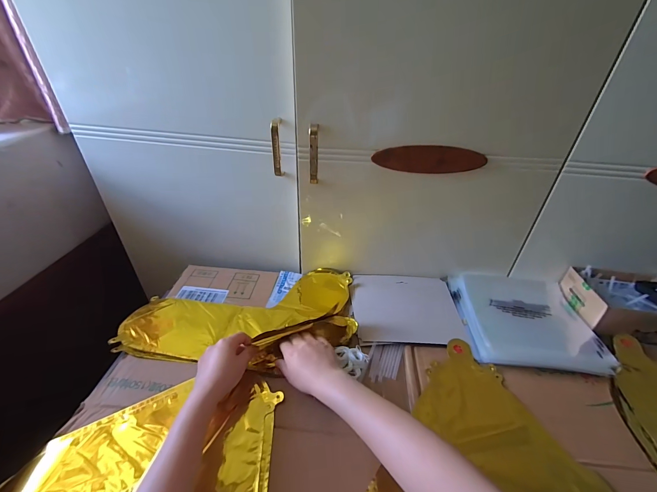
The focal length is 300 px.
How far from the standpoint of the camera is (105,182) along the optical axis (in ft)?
2.213

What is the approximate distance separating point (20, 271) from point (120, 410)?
0.519 metres

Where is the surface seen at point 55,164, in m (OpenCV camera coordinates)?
(-0.648, -0.193, 0.720)

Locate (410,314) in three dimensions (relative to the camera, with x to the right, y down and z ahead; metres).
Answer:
(0.163, 0.136, 0.602)

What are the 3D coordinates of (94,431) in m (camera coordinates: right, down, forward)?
(-0.314, 0.249, 0.407)

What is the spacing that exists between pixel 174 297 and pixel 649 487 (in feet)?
2.584

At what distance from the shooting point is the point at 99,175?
2.175 feet

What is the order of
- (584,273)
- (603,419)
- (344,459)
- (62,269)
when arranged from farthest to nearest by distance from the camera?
(62,269), (584,273), (603,419), (344,459)

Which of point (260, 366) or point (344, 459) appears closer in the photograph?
point (344, 459)

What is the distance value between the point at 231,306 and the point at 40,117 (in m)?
0.717

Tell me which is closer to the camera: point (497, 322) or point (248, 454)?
point (248, 454)

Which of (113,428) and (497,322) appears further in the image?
(497,322)

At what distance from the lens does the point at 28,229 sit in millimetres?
696

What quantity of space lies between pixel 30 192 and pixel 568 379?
1.138m

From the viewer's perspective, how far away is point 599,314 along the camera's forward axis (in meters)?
0.559

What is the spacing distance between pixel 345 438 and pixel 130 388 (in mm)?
331

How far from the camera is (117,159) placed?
65.3 centimetres

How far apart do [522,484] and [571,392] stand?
0.175 meters

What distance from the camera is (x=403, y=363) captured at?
0.515 meters

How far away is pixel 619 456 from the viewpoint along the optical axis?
0.407 meters

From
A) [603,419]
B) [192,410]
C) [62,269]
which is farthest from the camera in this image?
[62,269]

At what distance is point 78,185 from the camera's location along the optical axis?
30.49 inches

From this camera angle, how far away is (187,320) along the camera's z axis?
56.6 cm
